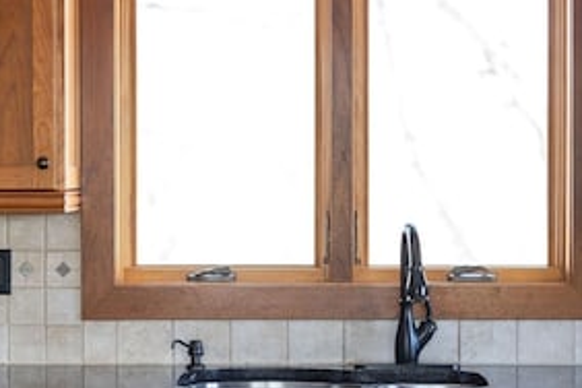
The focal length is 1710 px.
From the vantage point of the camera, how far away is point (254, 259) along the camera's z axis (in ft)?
14.3

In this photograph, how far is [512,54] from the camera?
14.2ft

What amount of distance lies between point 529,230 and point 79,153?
1147 mm

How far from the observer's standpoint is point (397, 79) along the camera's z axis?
4333mm

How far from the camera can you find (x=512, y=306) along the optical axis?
167 inches

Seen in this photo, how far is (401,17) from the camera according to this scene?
4.34 meters

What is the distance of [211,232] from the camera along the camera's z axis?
4.36 meters

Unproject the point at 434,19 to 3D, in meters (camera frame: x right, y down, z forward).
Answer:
(0.36, -0.44, 4.34)

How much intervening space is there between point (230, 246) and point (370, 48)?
24.2 inches

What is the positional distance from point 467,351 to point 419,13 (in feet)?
2.83

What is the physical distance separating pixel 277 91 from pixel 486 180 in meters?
0.57

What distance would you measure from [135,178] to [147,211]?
9 centimetres

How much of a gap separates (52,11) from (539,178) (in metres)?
1.29

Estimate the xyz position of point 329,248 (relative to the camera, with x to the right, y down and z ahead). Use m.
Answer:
(0.10, 0.14, 4.29)

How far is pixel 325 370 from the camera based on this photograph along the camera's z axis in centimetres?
416

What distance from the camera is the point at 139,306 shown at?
425 centimetres

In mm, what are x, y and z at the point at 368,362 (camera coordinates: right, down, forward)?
(193, 419, 4239)

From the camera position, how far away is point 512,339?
424 cm
